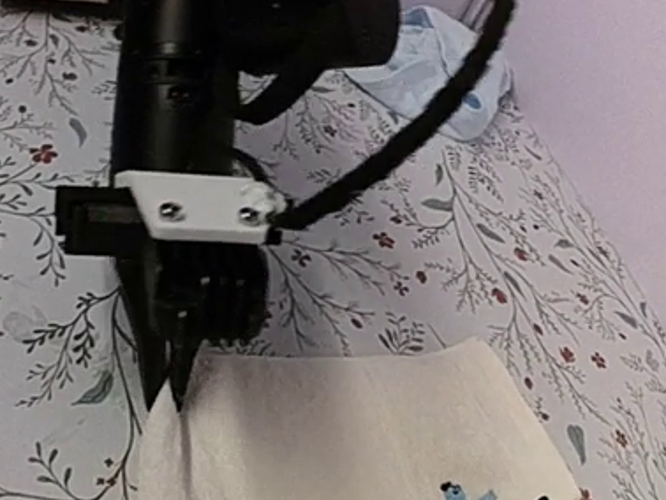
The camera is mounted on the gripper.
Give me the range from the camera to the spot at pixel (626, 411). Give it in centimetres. 44.0 cm
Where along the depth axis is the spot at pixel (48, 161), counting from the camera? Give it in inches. 14.0 in
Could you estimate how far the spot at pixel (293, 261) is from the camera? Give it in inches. 15.4 in
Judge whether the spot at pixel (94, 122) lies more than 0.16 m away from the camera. yes
